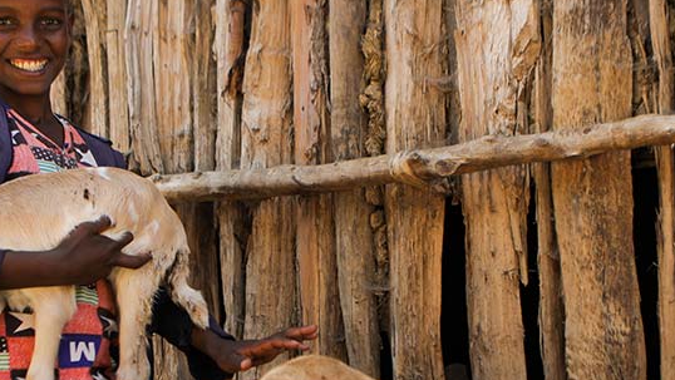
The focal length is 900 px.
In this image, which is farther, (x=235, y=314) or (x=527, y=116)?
(x=235, y=314)

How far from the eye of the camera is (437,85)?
125 inches

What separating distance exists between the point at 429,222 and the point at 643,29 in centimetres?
93

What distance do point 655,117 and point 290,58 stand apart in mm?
1495

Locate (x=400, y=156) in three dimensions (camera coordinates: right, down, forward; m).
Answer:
(0.20, -0.11, 2.90)

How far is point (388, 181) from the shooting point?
10.0ft

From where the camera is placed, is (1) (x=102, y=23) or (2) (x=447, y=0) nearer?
(2) (x=447, y=0)

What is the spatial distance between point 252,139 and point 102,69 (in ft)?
3.40

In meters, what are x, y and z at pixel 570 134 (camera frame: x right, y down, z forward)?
(0.69, -0.16, 2.68)

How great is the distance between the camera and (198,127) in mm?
3773

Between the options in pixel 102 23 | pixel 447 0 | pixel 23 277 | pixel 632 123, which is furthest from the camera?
pixel 102 23

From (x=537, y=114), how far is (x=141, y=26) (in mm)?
1878

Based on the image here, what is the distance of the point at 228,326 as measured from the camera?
3.60m

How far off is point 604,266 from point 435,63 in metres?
0.93

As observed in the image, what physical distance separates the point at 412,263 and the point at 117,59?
177 cm

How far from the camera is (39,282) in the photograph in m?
2.10

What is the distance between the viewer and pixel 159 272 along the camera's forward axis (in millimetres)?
2416

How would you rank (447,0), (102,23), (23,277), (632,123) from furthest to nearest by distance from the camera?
(102,23)
(447,0)
(632,123)
(23,277)

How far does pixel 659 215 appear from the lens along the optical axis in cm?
276

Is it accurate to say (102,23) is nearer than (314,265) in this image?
No

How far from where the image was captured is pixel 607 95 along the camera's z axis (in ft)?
9.17

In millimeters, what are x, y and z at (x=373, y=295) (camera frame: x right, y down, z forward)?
(130, 387, 3293)

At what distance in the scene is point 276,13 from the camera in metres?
3.58
